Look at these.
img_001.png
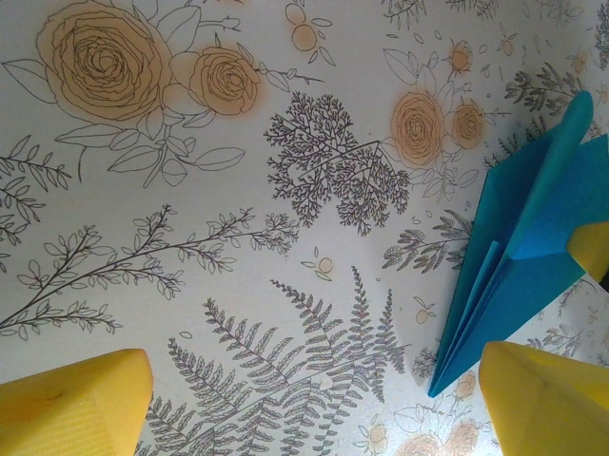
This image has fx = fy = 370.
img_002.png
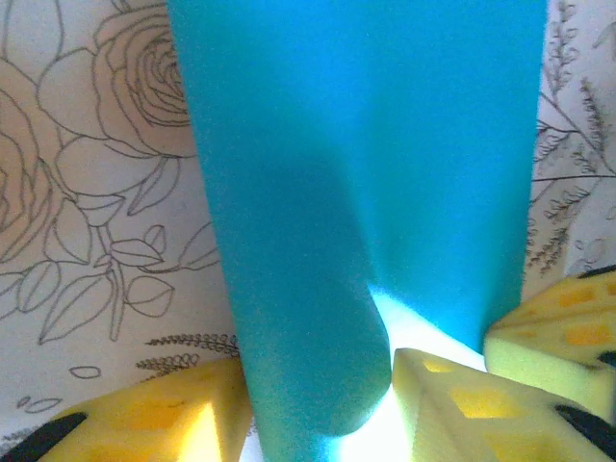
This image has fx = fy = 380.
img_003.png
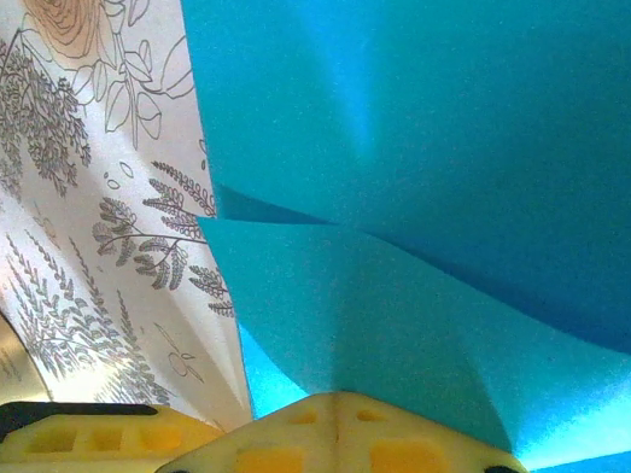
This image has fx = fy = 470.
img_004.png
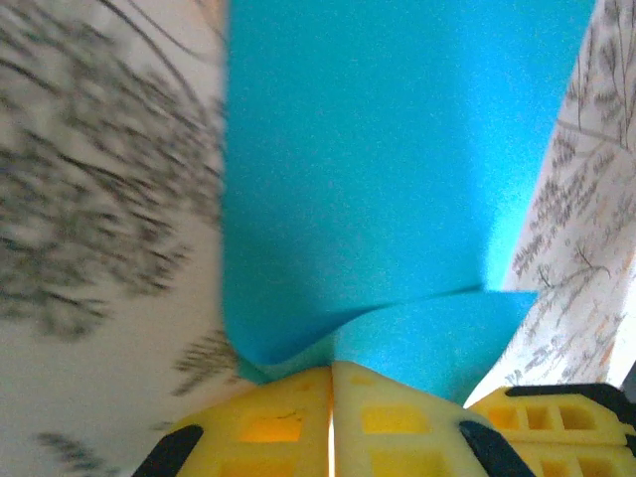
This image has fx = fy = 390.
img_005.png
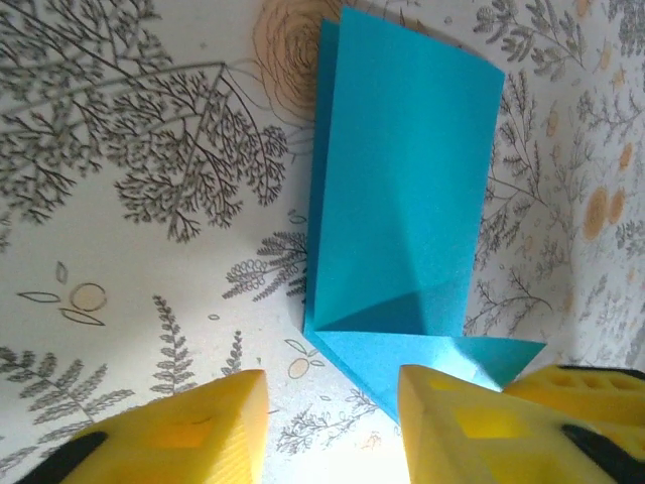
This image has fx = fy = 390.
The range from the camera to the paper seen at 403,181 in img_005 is 0.14 meters.
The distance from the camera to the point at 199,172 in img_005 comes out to 0.10 meters.
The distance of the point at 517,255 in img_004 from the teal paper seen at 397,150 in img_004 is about 0.08 meters.
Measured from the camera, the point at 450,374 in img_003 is 0.07 meters away.
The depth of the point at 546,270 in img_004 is 0.16 meters.
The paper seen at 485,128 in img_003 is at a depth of 0.05 meters.
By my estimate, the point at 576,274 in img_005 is 0.28 meters from the camera.
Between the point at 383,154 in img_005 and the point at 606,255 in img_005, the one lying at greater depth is the point at 606,255 in img_005.
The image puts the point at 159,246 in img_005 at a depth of 0.10 meters.
